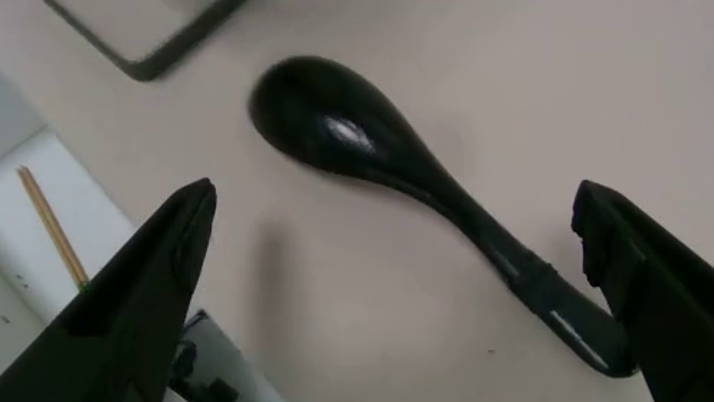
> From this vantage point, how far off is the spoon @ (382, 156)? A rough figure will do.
15 centimeters.
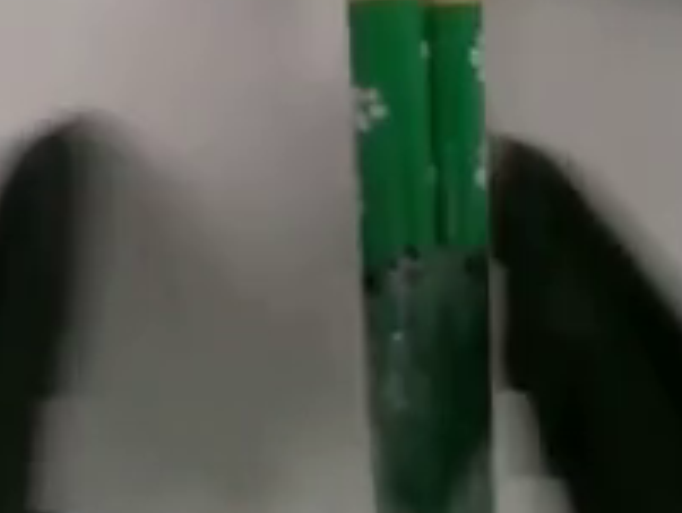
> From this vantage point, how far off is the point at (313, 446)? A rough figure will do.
14 centimeters.
